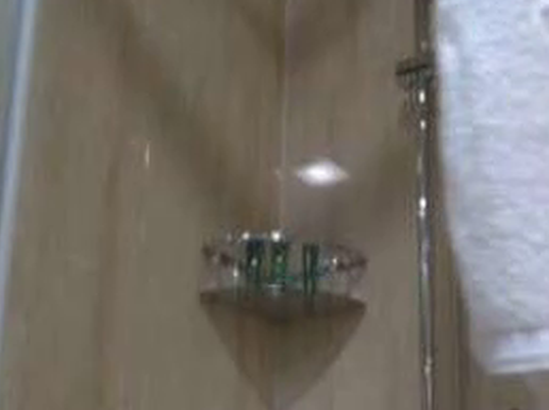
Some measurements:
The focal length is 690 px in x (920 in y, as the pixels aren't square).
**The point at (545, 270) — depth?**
35.0 centimetres

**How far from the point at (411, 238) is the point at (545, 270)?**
79.2 centimetres

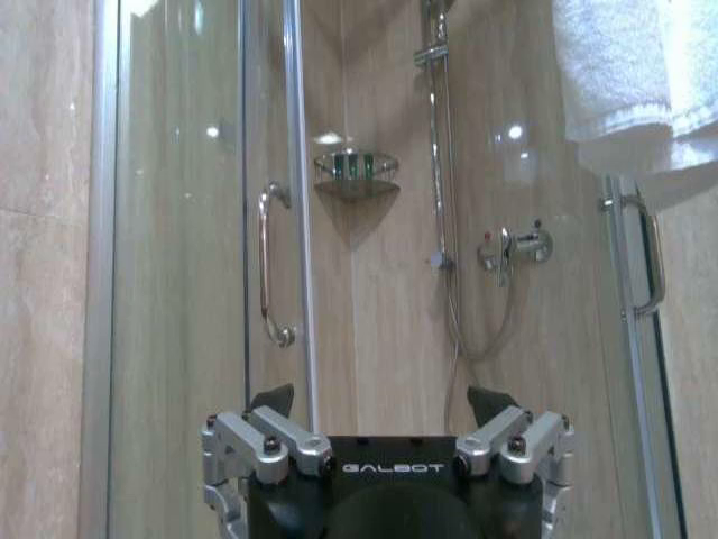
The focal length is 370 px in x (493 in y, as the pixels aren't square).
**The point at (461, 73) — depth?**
109.2 centimetres

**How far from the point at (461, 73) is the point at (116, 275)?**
96.1 centimetres

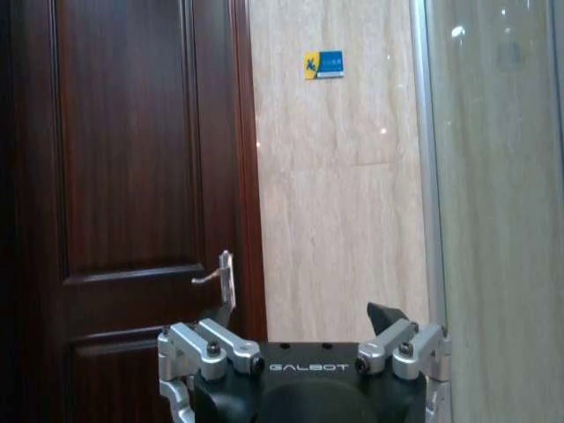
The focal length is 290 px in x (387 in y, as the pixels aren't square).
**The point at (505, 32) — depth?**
62.4 centimetres

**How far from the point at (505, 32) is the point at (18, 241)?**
128.0 centimetres

